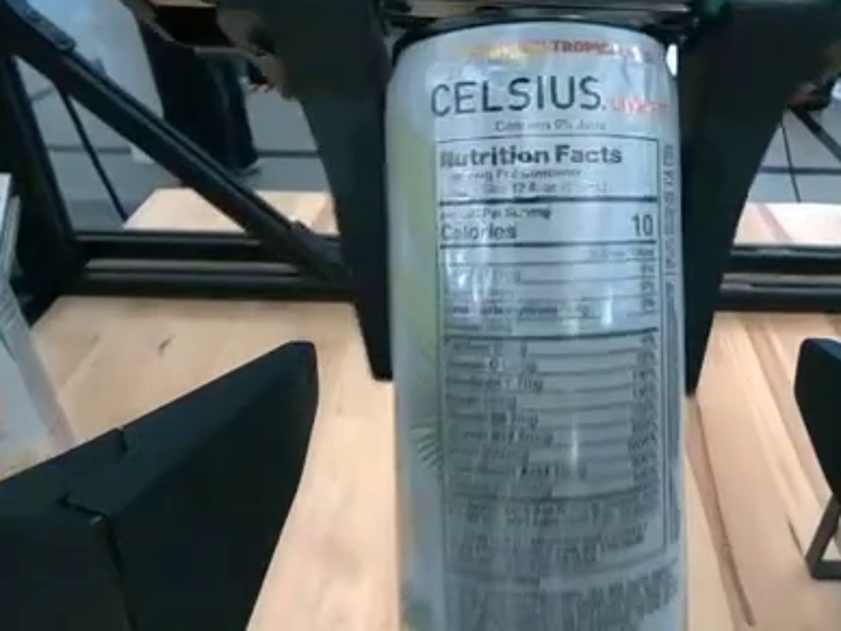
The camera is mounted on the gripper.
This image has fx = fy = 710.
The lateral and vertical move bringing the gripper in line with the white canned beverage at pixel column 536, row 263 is 4 mm left and 12 mm up.
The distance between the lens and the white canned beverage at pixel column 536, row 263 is 115 mm.
